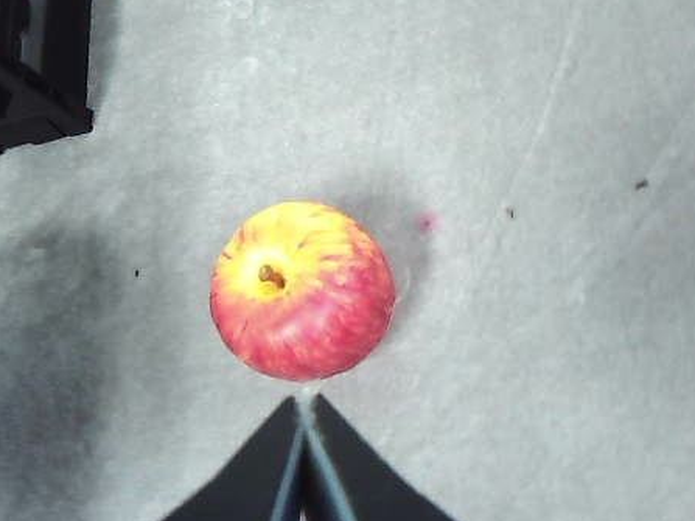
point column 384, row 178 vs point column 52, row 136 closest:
Point column 384, row 178
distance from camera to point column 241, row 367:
0.34 metres
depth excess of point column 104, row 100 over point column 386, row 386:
0.11 metres
